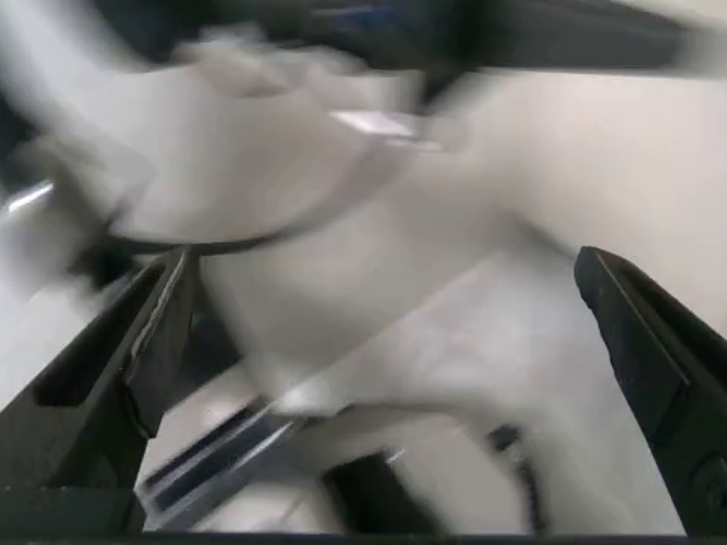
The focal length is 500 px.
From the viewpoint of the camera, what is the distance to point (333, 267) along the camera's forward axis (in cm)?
88.1

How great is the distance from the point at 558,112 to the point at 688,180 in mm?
184

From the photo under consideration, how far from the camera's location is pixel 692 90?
0.483m

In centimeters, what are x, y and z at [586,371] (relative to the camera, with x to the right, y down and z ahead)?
(39.7, 17.6, 88.7)

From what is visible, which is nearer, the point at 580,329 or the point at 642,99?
the point at 642,99

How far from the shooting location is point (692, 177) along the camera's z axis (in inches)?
20.93

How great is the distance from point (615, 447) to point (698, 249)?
0.377 metres

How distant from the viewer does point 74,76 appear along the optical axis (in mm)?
534

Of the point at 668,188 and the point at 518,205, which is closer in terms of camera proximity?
the point at 668,188

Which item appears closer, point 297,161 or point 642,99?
point 642,99

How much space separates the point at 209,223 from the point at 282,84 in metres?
0.222

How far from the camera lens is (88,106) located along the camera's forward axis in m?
0.554

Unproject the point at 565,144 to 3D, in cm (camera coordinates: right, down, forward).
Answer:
(27.0, -17.1, 66.5)

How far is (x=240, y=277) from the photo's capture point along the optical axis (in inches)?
31.46

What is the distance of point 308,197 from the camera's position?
30.50 inches

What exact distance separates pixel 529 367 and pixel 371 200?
42.2cm

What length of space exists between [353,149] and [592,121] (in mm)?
333

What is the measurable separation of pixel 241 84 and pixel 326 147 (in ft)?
0.521

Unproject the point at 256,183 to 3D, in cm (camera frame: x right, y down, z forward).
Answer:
(-15.5, -12.9, 72.0)

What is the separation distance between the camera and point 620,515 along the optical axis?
72.7 cm

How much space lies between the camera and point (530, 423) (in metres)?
0.852
